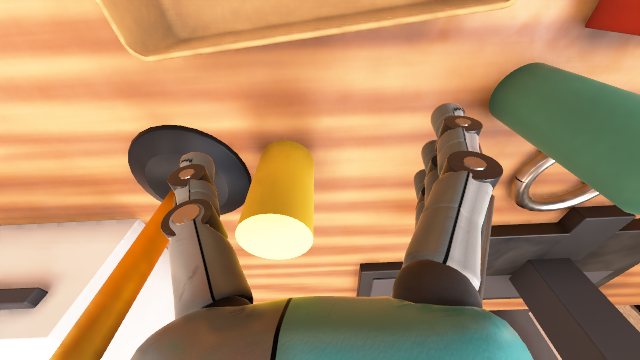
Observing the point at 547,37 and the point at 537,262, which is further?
the point at 537,262

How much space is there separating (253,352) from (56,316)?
0.977 ft

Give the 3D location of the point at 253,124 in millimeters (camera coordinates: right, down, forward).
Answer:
(-60, -50, 204)

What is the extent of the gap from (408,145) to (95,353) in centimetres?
26.6

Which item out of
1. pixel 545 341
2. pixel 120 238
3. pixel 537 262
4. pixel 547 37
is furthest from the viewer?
pixel 545 341

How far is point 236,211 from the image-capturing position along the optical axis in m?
0.280

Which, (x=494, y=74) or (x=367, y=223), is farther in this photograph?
(x=367, y=223)

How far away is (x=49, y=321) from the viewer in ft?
0.644

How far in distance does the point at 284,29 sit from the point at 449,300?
14.8 centimetres

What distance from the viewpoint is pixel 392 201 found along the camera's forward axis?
0.272 metres

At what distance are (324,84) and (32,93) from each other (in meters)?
0.239

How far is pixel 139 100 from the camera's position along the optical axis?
0.188 metres

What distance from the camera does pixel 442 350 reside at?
1.17 inches

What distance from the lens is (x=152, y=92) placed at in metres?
0.184

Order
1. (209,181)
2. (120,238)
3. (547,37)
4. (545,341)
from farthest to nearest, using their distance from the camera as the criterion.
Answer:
(545,341) > (120,238) > (547,37) > (209,181)

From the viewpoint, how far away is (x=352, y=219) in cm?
29.3

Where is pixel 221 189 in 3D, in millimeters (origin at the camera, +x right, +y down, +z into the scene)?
(-103, 10, 235)

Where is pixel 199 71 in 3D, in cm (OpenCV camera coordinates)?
(-9.4, -8.4, 17.4)

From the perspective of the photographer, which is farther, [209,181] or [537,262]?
[537,262]

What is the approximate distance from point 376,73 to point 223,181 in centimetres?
17.5

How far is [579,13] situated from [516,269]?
34.0 centimetres

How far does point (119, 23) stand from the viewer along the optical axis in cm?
11.2

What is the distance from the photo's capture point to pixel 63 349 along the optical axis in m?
0.118
